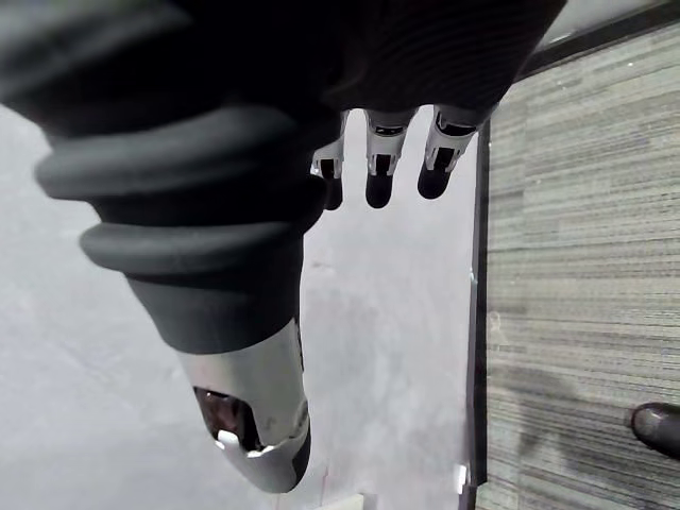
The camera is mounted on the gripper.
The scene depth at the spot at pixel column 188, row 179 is 4.6 cm.
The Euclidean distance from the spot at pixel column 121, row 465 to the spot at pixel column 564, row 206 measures 77.1 cm.
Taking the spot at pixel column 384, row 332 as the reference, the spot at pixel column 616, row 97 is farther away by 17.4 cm.
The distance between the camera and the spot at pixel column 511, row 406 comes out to 59.9 cm.
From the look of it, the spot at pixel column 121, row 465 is 20.9 cm from the camera.
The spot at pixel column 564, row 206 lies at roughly 62.8 cm from the camera.
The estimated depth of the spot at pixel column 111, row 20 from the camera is 3.5 cm.
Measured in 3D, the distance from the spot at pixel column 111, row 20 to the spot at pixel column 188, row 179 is 1.9 cm.
